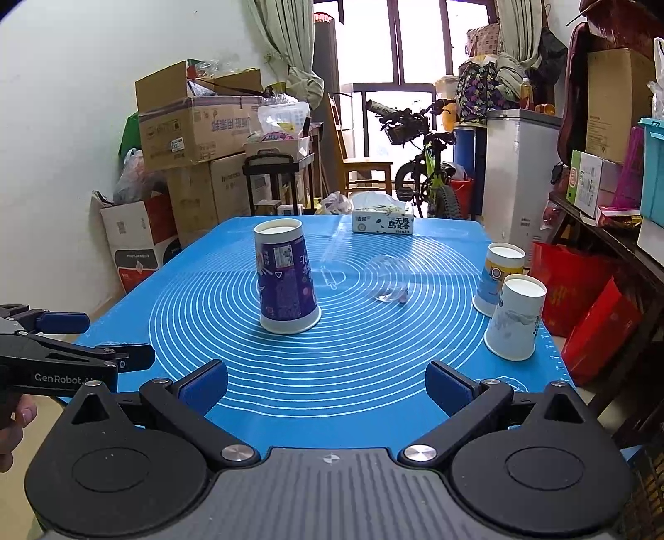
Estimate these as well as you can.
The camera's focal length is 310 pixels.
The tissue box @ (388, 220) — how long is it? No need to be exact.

13 centimetres

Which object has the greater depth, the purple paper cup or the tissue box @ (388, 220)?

the tissue box

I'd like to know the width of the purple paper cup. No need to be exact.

6 centimetres

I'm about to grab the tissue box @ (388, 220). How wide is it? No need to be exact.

6 centimetres

